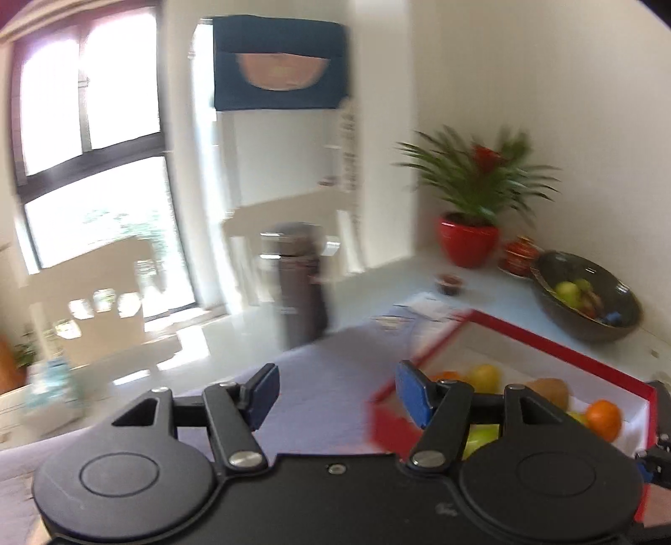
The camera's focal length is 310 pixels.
Query: What's the distance to the dark round bowl at (587,325) from the camera position?
Result: 38 cm
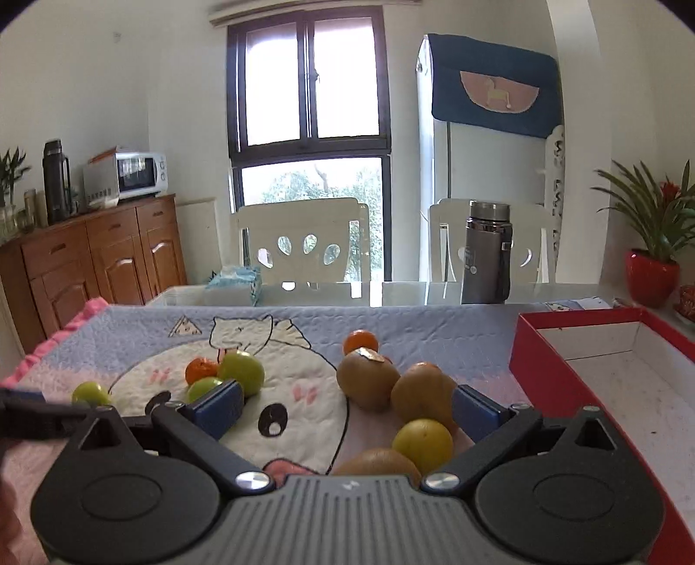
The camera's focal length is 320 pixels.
Query: What's the distance to the kiwis at (367,380) from the camera position?
Result: 28 cm
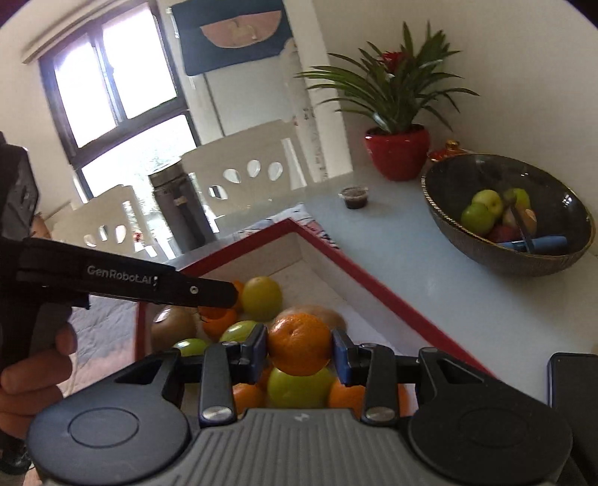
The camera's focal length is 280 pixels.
Query: What's the distance to the box at (374,284) from the camera position?
Result: 22 cm
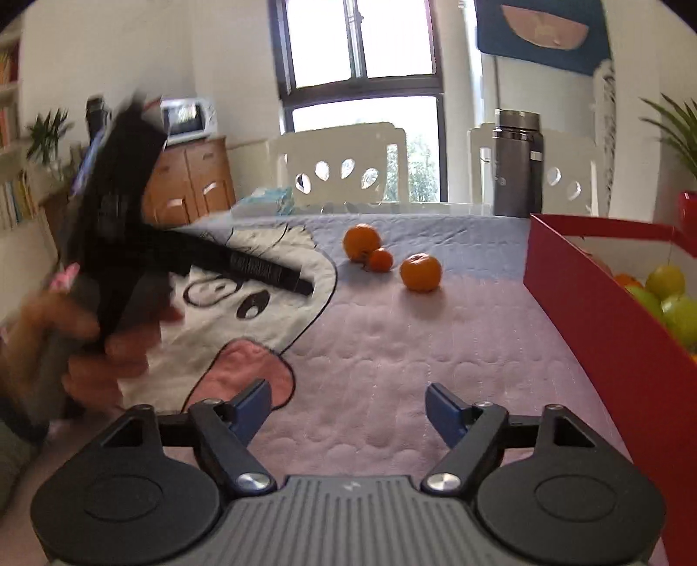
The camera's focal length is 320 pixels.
Query: What's the distance to the quilted blanket at (435,331) from the camera position?
Result: 23 cm
